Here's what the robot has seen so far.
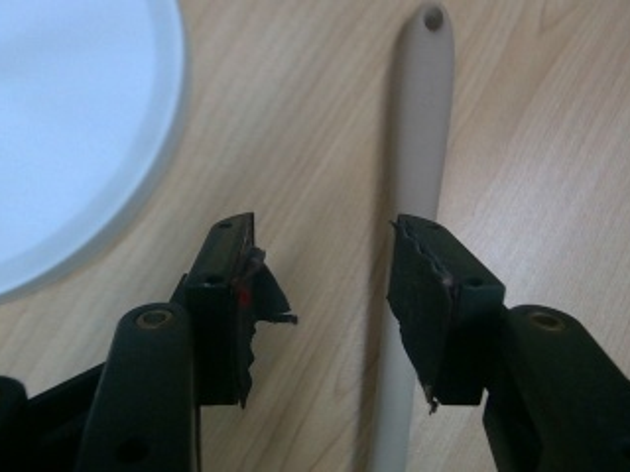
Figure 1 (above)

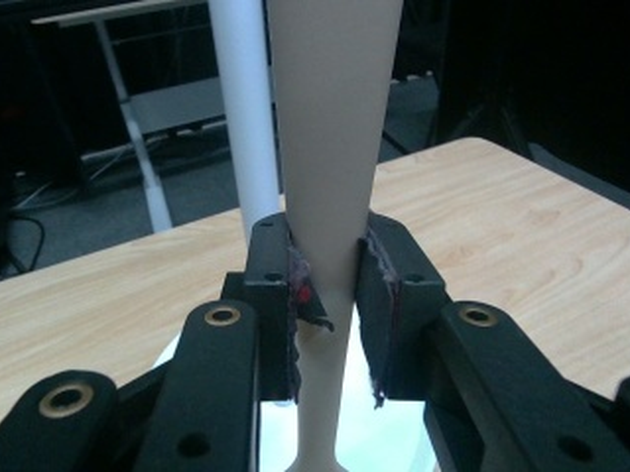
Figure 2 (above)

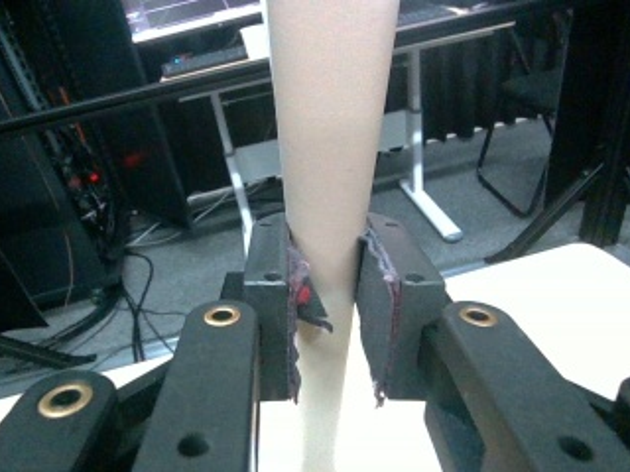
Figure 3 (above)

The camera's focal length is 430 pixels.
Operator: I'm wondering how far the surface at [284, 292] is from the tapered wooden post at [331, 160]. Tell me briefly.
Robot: Approximately 2.7 cm.
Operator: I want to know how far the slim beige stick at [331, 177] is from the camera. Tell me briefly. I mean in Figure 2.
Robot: The slim beige stick at [331, 177] sits about 8.4 cm away.
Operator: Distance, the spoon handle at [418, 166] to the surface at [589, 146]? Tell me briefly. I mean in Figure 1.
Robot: ~7.9 cm
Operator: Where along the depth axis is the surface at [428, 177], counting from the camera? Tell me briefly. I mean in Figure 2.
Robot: 53.0 cm.
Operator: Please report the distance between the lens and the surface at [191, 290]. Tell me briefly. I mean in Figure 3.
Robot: Depth: 150.4 cm.
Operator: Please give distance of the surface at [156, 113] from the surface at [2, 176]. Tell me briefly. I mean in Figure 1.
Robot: Best guess: 6.9 cm.
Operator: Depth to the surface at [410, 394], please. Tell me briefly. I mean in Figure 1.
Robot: Its depth is about 15.9 cm.
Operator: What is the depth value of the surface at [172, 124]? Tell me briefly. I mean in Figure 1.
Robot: I'd estimate 17.5 cm.
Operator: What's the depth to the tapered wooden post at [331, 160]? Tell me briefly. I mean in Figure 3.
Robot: It's 8.2 cm away.
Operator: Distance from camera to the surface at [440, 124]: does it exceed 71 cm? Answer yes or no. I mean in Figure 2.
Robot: Yes
